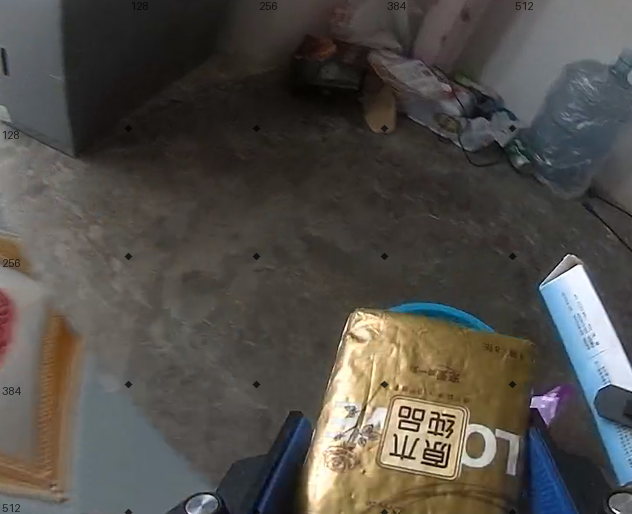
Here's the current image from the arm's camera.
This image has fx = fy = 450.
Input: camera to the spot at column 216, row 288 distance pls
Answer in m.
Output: 0.750 meters.
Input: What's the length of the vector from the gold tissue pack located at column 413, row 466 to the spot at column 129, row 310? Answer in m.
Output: 0.692 meters.
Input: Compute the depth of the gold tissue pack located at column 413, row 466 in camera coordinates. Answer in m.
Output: 0.091 meters.
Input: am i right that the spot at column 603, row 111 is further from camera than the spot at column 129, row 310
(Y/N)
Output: Y.
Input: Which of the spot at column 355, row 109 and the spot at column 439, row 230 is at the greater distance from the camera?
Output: The spot at column 355, row 109.
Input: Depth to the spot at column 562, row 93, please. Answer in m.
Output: 1.088 meters.
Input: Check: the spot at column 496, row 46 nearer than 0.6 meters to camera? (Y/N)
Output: N.
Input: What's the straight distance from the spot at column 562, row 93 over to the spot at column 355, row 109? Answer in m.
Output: 0.601 meters.
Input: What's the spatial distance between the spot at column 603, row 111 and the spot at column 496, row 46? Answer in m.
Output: 0.478 meters.
